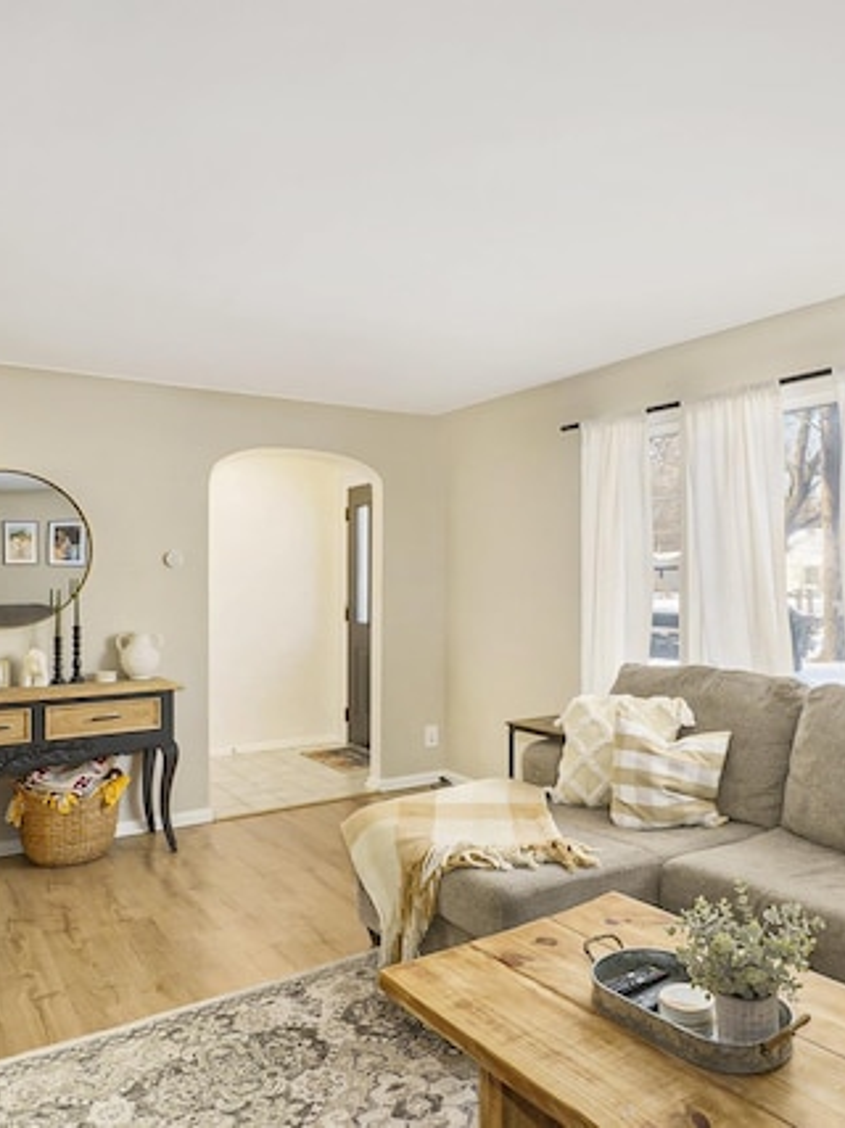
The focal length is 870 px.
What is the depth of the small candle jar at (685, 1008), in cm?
166.0
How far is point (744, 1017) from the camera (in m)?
1.57
